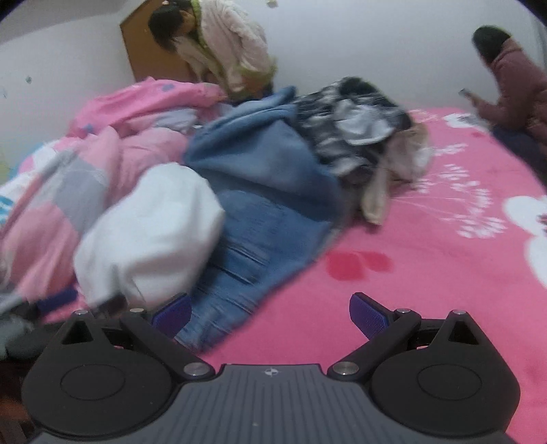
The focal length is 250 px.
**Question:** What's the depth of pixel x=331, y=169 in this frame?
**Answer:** 11.9 inches.

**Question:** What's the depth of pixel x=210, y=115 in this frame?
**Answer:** 40.3 inches.

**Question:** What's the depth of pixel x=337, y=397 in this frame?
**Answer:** 1.8 inches.

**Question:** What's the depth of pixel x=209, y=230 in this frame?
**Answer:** 10.7 inches.

